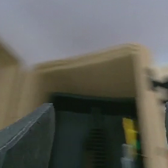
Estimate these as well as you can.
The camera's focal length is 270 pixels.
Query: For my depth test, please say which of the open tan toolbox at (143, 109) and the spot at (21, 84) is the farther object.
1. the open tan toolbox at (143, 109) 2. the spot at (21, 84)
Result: 2
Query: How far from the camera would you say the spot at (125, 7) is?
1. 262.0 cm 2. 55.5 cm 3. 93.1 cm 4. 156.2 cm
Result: 2
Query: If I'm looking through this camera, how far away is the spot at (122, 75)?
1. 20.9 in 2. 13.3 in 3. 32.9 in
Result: 1
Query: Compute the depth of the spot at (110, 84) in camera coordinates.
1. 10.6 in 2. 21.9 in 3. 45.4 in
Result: 2
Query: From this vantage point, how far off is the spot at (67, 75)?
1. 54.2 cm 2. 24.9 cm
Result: 1
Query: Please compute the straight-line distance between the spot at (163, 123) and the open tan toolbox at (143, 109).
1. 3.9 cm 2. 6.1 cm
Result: 1
